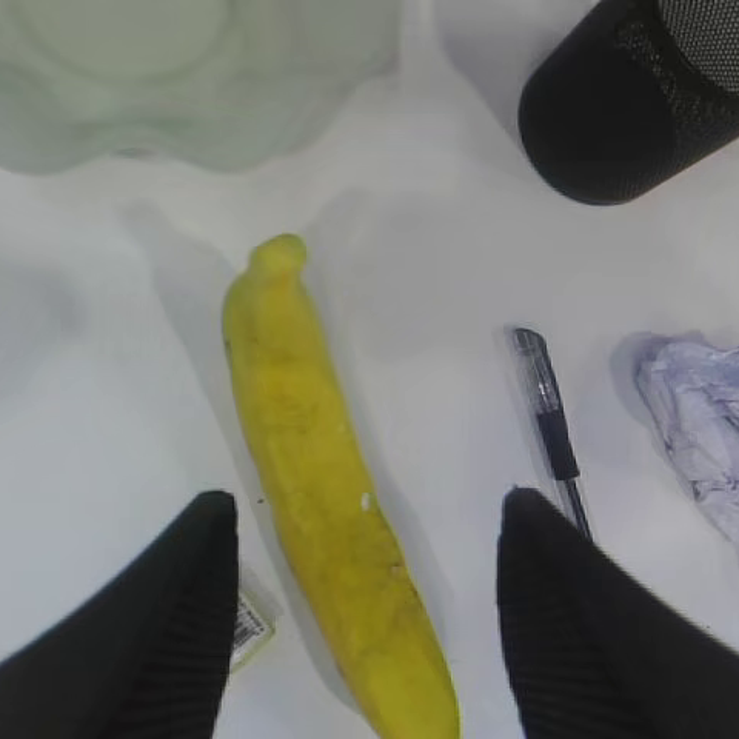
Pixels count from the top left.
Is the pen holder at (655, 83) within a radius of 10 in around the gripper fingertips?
yes
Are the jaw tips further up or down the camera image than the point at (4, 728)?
The jaw tips are further up in the camera image.
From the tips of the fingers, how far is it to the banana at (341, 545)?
My estimate: 153 mm.
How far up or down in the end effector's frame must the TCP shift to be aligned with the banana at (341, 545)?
For the arm to point straight at the banana at (341, 545), its up/down shift in the gripper's own frame is 90 mm down.
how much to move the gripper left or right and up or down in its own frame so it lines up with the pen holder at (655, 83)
You'd move 102 mm to the right and 62 mm up.
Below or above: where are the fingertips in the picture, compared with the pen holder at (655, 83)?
In the picture, the fingertips are below the pen holder at (655, 83).
